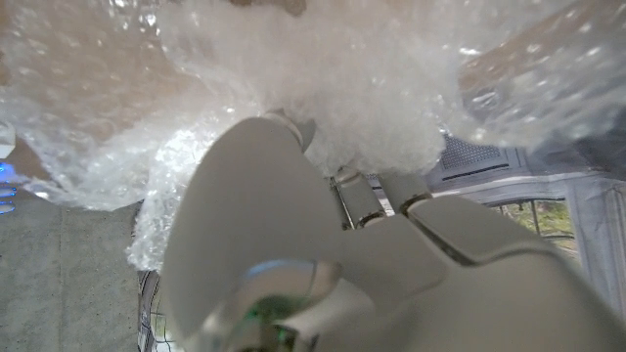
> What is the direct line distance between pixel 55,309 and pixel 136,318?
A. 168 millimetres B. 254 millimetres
B
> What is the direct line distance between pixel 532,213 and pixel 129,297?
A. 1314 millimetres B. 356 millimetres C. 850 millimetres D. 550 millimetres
A
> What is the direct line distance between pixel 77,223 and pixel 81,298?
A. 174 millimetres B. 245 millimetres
B
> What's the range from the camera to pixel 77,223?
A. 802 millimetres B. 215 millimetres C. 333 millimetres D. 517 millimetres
A
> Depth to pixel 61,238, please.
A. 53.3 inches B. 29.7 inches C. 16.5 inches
B
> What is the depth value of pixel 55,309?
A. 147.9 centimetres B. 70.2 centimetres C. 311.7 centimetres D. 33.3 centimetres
B
